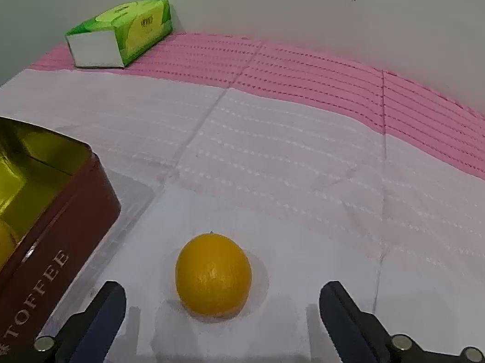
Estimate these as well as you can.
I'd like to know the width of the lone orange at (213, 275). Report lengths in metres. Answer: approx. 0.035 m
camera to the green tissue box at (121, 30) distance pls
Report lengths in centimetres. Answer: approx. 27.8 cm
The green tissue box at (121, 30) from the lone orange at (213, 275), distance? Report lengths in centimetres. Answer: approx. 31.5 cm
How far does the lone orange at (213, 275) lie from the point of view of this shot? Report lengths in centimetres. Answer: approx. 11.9 cm
